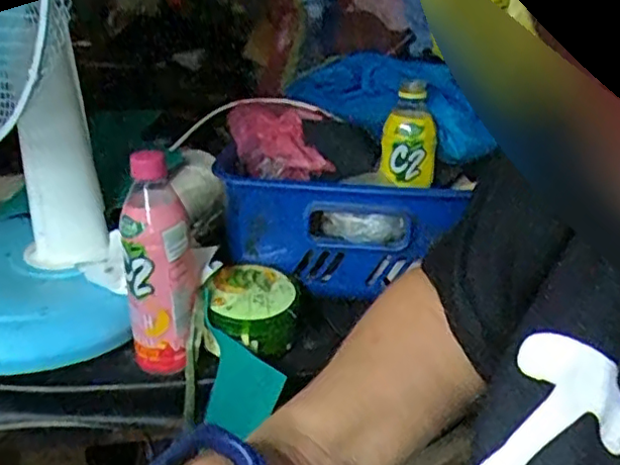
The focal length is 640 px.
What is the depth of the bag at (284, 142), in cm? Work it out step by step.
Opposite edges: (228, 113), (335, 170)
True size ≈ 14.1 cm
Size in pixels = √((335 - 228)² + (170 - 113)²) = 121 px
Depth = focal length · true size / size in pixels = 640 · 14.1 / 121 = 74.6 cm
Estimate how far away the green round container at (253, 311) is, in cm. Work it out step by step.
Opposite edges: (257, 264), (257, 355)
True size ≈ 9.1 cm
Size in pixels = 355 - 264 = 91 px
Depth = focal length · true size / size in pixels = 640 · 9.1 / 91 = 64.0 cm
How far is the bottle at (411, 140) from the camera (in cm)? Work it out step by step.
Opposite edges: (414, 79), (405, 187)
True size ≈ 11.6 cm
Size in pixels = √((414 - 405)² + (187 - 79)²) = 108 px
Depth = focal length · true size / size in pixels = 640 · 11.6 / 108 = 68.7 cm
